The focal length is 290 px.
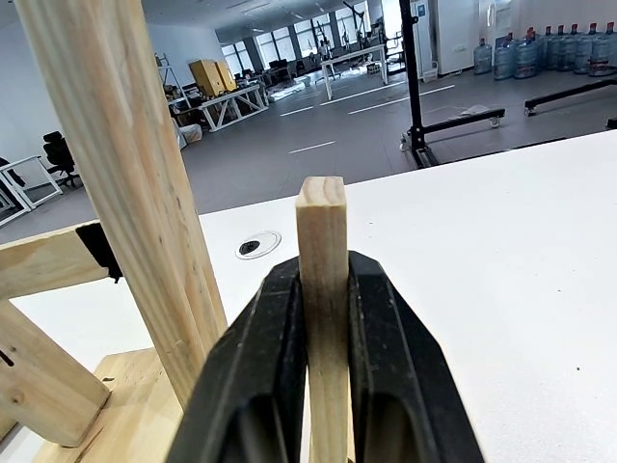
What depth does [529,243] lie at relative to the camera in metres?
0.252

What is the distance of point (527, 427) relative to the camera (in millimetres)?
149

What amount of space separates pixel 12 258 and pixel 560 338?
0.963 ft

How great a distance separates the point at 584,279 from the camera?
210 millimetres

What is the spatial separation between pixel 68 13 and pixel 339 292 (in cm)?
9.8

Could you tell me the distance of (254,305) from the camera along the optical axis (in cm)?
6.7

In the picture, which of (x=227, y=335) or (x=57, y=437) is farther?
(x=57, y=437)

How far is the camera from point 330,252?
0.236ft

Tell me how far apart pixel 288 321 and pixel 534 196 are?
0.336 metres

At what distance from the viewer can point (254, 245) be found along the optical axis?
1.216 ft

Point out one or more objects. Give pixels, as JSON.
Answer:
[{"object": "office chair", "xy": [60, 154]}]

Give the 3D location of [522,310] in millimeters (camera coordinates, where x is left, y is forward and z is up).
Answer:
(-139, 204, -45)

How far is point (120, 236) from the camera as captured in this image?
9.5 centimetres

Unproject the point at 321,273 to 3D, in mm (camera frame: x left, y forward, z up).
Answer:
(0, 74, -7)

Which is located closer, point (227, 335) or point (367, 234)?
point (227, 335)

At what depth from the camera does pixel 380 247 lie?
0.300 metres

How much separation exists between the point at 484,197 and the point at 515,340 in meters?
0.186

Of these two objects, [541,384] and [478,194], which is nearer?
[541,384]
